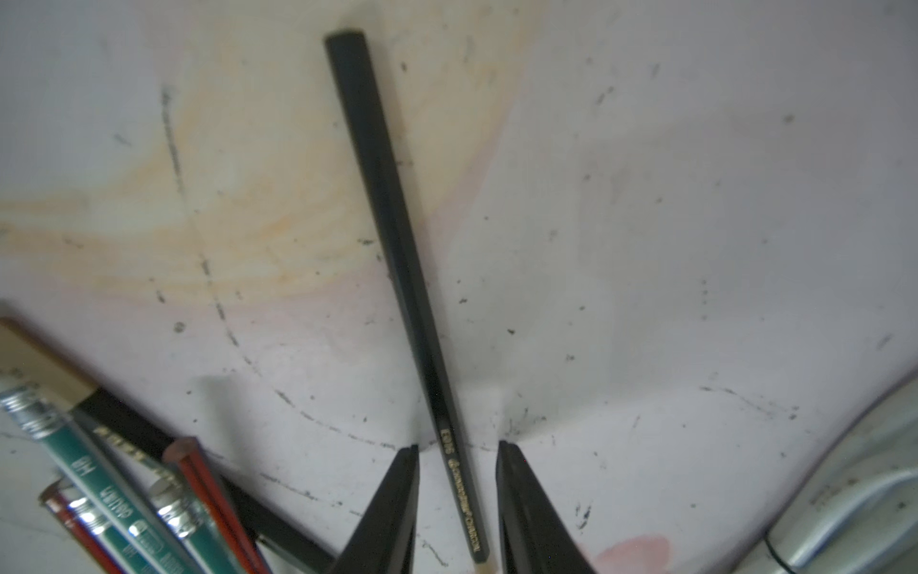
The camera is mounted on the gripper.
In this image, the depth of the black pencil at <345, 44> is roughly 56mm.
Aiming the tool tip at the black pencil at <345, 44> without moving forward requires 20mm to the left and 97mm up.
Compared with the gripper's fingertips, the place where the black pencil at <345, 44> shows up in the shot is higher.
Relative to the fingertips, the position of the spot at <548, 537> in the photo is lower.
